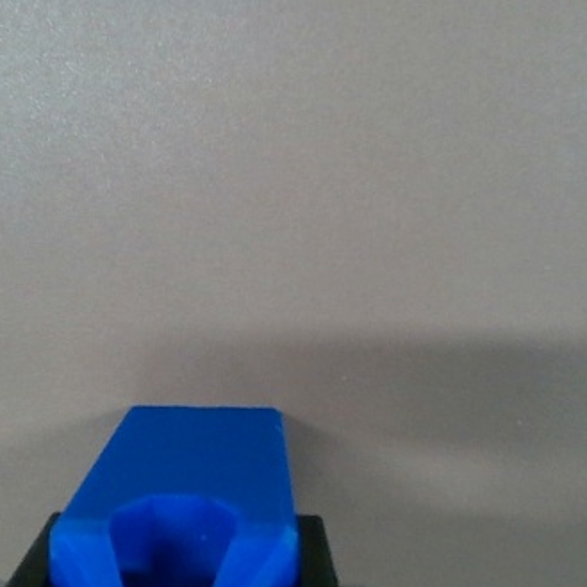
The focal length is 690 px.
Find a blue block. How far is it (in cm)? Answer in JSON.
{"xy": [172, 543], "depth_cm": 13.8}
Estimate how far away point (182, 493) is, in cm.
13.9
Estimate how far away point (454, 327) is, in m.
0.199
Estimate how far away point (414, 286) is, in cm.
19.7
